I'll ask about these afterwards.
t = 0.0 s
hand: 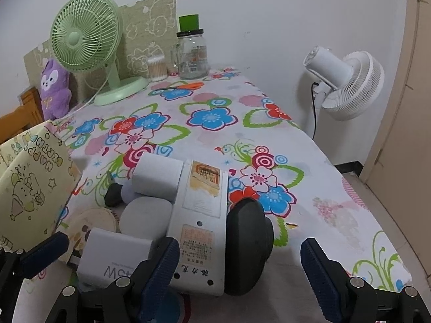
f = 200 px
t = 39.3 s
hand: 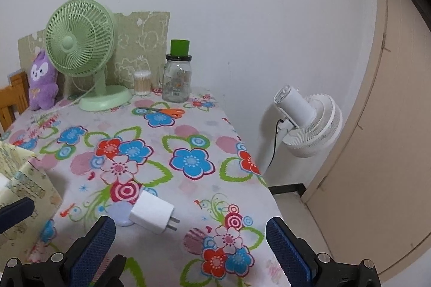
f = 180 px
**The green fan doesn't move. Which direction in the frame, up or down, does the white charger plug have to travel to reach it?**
Up.

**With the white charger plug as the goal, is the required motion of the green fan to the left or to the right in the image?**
Right.

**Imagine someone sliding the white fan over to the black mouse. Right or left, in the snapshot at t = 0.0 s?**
Left.

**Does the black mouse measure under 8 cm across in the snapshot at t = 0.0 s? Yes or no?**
Yes.

